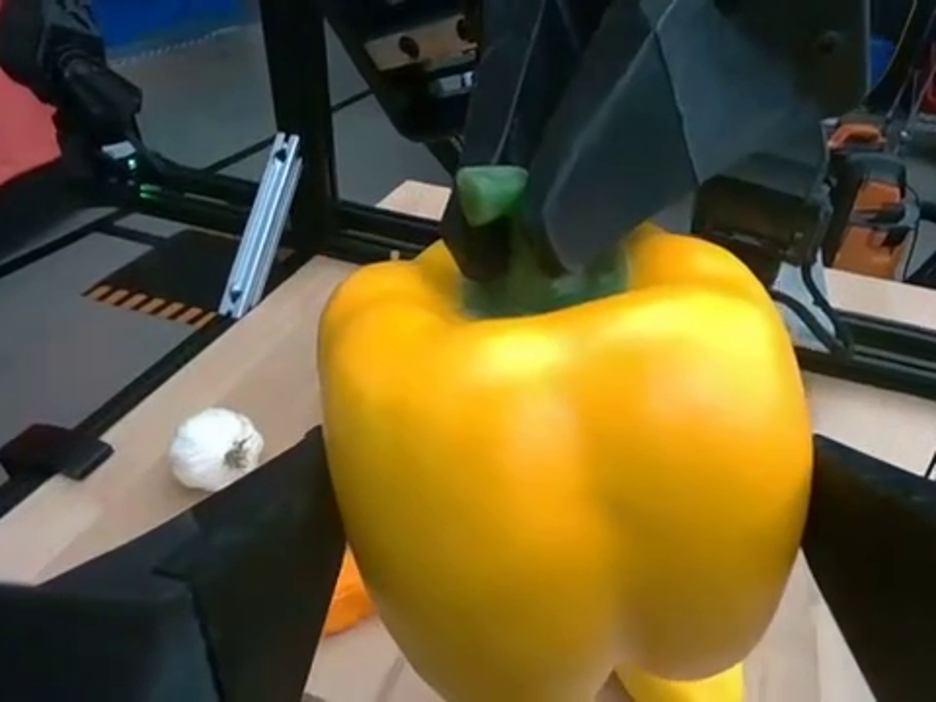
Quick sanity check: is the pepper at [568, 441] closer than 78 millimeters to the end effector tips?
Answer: yes
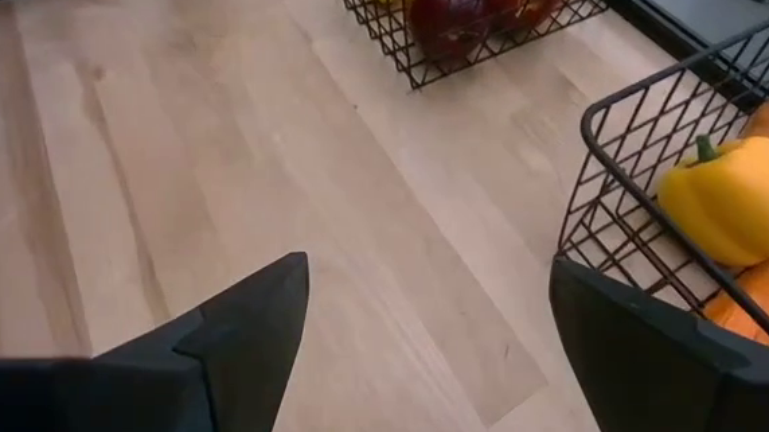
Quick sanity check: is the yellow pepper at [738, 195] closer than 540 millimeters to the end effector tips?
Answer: yes
